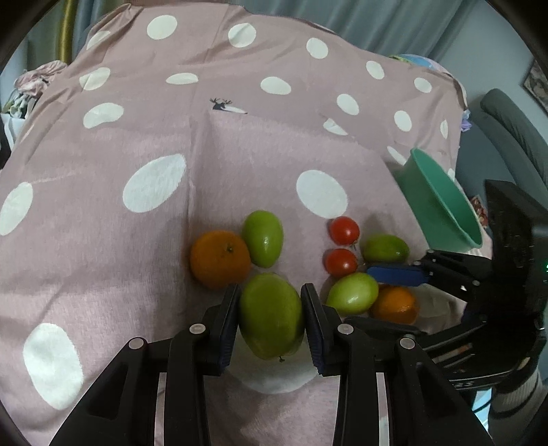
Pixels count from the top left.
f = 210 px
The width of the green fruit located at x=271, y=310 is 3.2 cm.
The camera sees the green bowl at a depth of 20.8 cm.
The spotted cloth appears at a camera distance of 21.6 cm.
